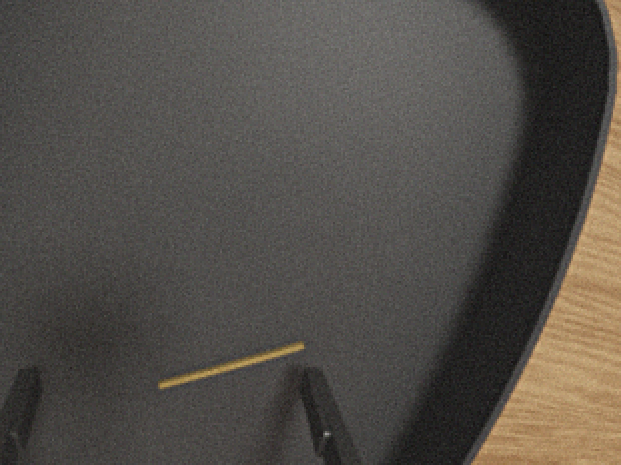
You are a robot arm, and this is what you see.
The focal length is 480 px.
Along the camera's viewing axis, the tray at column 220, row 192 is 148 mm out.
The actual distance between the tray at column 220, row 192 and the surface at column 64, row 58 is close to 67 mm.
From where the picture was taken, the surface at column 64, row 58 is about 132 mm away.
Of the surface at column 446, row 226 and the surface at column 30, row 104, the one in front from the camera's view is the surface at column 30, row 104.
